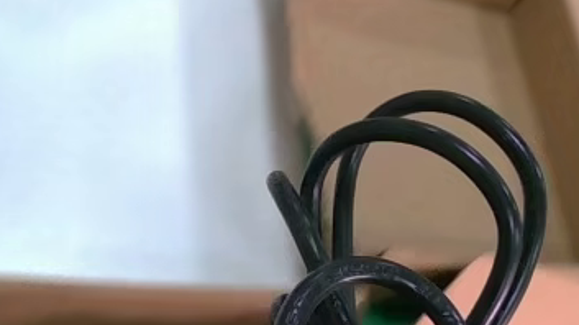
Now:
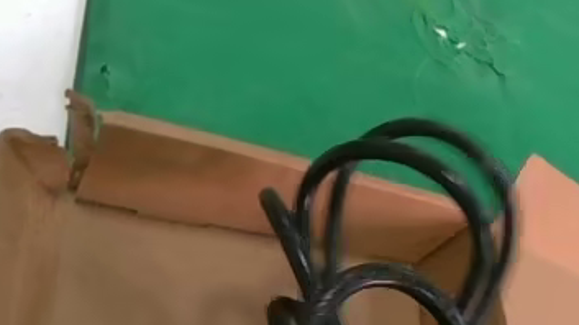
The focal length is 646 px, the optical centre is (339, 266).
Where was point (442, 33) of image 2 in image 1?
out of view
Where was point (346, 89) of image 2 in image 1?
out of view
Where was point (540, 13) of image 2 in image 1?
out of view
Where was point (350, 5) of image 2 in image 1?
out of view
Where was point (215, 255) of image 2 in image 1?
out of view
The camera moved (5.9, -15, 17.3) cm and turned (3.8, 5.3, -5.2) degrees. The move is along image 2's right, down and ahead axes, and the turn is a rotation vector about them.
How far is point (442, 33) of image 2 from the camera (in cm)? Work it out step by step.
In image 1: out of view, so can't triangulate
Estimated depth ≈ 43.5 cm
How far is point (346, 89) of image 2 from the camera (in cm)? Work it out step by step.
In image 1: out of view, so can't triangulate
Estimated depth ≈ 36.7 cm
